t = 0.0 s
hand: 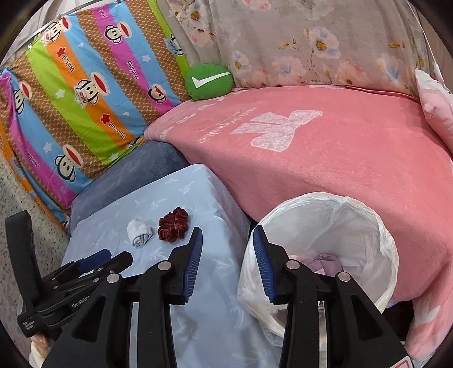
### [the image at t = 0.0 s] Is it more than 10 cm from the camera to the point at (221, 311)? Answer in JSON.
{"answer": true}

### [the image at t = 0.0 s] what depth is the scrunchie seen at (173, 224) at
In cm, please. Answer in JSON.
{"answer_cm": 36.7}

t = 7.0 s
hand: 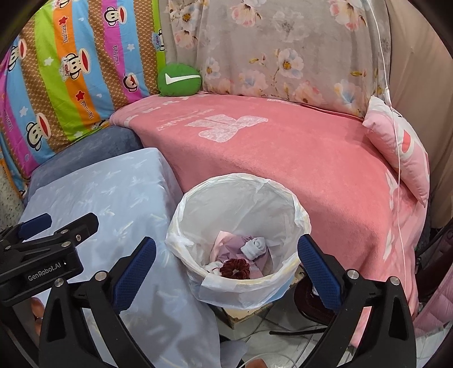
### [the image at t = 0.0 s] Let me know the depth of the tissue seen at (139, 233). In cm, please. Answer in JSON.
{"answer_cm": 34.4}

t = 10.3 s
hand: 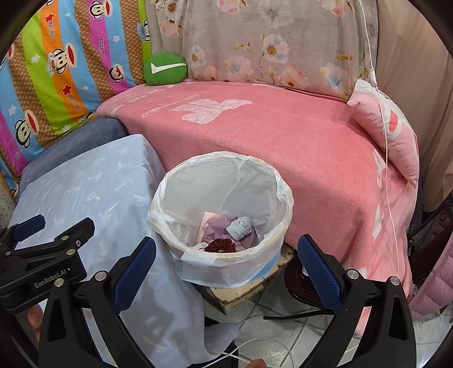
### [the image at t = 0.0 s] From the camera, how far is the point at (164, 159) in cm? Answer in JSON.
{"answer_cm": 81.6}

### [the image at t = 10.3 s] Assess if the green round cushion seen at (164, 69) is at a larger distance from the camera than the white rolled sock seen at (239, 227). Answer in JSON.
{"answer": true}

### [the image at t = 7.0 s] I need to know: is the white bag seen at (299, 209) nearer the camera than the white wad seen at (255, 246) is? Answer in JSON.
{"answer": true}

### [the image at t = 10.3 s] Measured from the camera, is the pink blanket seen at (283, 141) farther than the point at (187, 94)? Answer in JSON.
{"answer": false}

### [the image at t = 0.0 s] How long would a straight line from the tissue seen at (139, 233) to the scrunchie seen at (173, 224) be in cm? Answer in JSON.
{"answer_cm": 8.2}

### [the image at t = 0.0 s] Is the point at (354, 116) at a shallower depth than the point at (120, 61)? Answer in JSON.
{"answer": true}

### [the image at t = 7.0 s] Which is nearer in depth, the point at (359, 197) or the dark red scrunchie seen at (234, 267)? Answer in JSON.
{"answer": "point at (359, 197)"}

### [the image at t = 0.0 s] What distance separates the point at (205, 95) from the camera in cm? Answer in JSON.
{"answer_cm": 111.4}

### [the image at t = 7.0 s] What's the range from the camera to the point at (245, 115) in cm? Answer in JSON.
{"answer_cm": 66.1}

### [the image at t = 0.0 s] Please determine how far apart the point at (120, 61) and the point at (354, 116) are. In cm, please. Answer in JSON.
{"answer_cm": 123.2}

